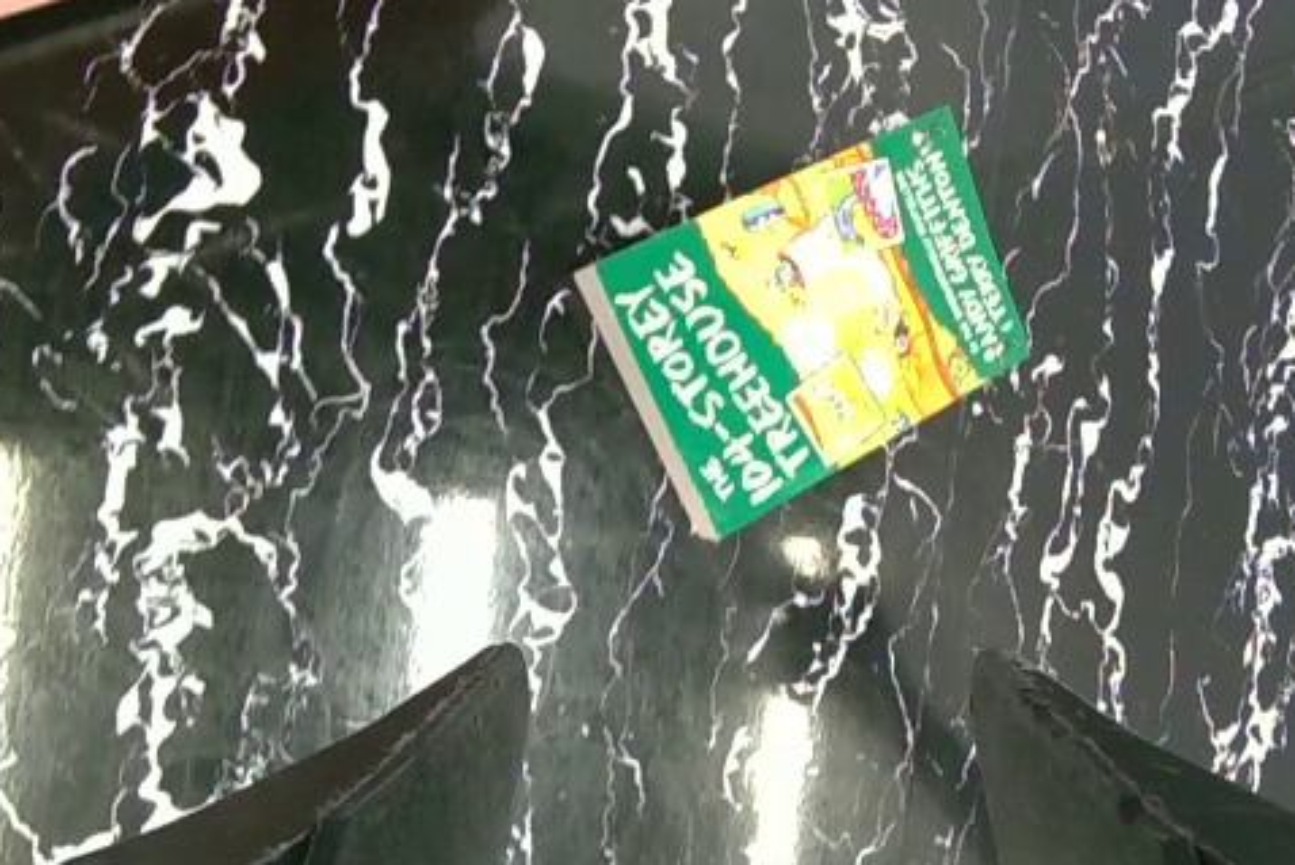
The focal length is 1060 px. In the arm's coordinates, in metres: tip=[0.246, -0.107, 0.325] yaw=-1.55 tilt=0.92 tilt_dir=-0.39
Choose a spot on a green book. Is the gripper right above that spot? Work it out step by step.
Green book: at (789, 329)
Going straight down, the gripper lands at: (404, 538)
Error right in the image ≈ 0.162 m
Error up in the image ≈ 0.094 m
Image right, in the arm's axes = (cos(yaw), sin(yaw)) = (cos(-1.55), sin(-1.55)) = (0.021, -1.000)
Image up, in the arm's axes = (-sin(yaw), cos(yaw)) = (1.000, 0.021)
Move = error right × image right + error up × image up = 0.162 × (0.021, -1.000) + 0.094 × (1.000, 0.021) = (0.097, -0.160) m
New position = tip + move = (0.246, -0.107) + (0.097, -0.160) = (0.343, -0.267) m
Distance to move = √(0.097² + (-0.160)²) = 0.187 m
Lined up (within 0.02 m)? 0.187 ≥ 0.02, so no
